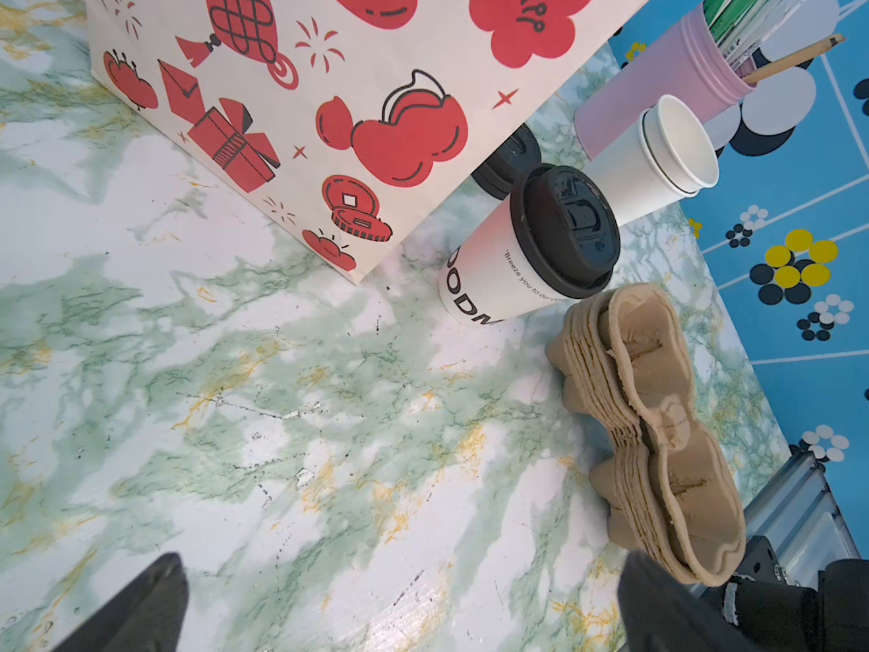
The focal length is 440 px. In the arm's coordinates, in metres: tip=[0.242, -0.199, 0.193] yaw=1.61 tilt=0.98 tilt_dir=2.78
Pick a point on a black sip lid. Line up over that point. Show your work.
Black sip lid: pixel (560, 210)
Where the gripper would land: (227, 544)
Gap right in the image ≈ 0.143 m
Gap up in the image ≈ 0.170 m
Image right, in the arm's axes = (cos(yaw), sin(yaw)) = (cos(1.61), sin(1.61)) = (-0.039, 0.999)
Image up, in the arm's axes = (-sin(yaw), cos(yaw)) = (-0.999, -0.039)
Move = gap right · image right + gap up · image up = 0.143 · (-0.039, 0.999) + 0.170 · (-0.999, -0.039) = (-0.175, 0.136) m
Goal = tip + move = (0.242, -0.199) + (-0.175, 0.136) = (0.067, -0.063) m
Distance to move = √((-0.175)² + 0.136²) = 0.222 m
Lined up to begin with (within 0.02 m)? 0.222 ≥ 0.02, so no
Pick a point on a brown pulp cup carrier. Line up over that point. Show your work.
Brown pulp cup carrier: pixel (621, 353)
Where the gripper would land: (227, 544)
Gap right in the image ≈ 0.244 m
Gap up in the image ≈ 0.115 m
Image right, in the arm's axes = (cos(yaw), sin(yaw)) = (cos(1.61), sin(1.61)) = (-0.039, 0.999)
Image up, in the arm's axes = (-sin(yaw), cos(yaw)) = (-0.999, -0.039)
Move = gap right · image right + gap up · image up = 0.244 · (-0.039, 0.999) + 0.115 · (-0.999, -0.039) = (-0.124, 0.239) m
Goal = tip + move = (0.242, -0.199) + (-0.124, 0.239) = (0.118, 0.040) m
Distance to move = √((-0.124)² + 0.239²) = 0.269 m
Lined up to begin with (within 0.02 m)? 0.269 ≥ 0.02, so no
